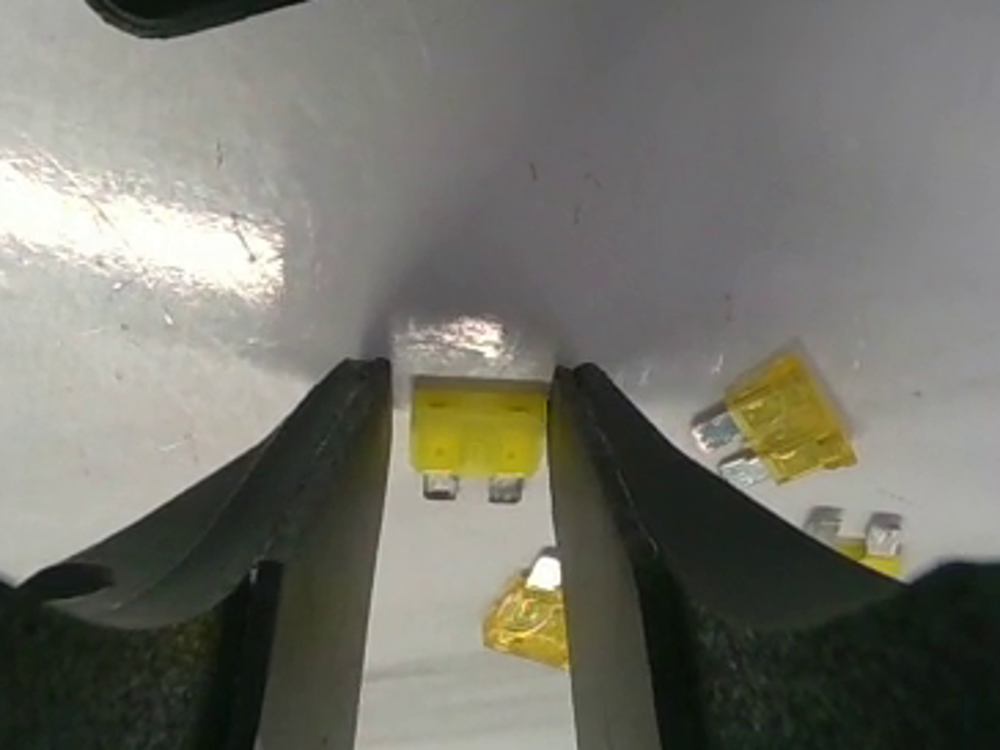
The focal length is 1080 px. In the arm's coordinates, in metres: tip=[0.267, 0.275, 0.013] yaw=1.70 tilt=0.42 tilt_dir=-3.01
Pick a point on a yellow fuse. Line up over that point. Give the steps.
Yellow fuse: at (471, 427)
Going straight down, the gripper lands at: (447, 385)
Gap right in the picture ≈ 0.003 m
Gap up in the picture ≈ -0.005 m
Picture right, in the arm's axes = (cos(yaw), sin(yaw)) = (cos(1.70), sin(1.70)) = (-0.129, 0.992)
Picture up, in the arm's axes = (-sin(yaw), cos(yaw)) = (-0.992, -0.129)
Move = gap right × picture right + gap up × picture up = 0.003 × (-0.129, 0.992) + (-0.005) × (-0.992, -0.129) = (0.005, 0.004) m
Goal = tip + move = (0.267, 0.275) + (0.005, 0.004) = (0.272, 0.279) m
Distance to move = √(0.005² + 0.004²) = 0.006 m
Lined up to begin with (within 0.02 m)? 0.006 < 0.02, so yes
